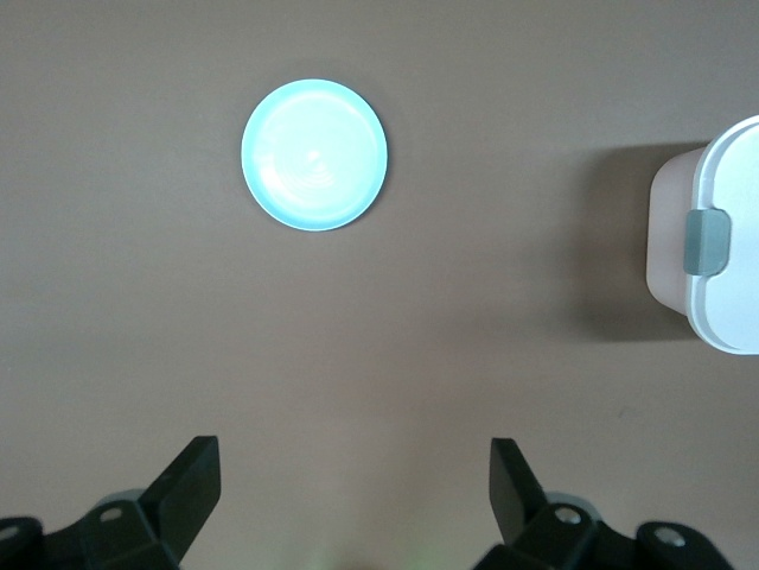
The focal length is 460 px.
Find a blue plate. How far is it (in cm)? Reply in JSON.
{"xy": [314, 145], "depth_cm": 58.8}
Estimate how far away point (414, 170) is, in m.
0.60
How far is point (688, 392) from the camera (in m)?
0.64
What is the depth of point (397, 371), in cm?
64.5
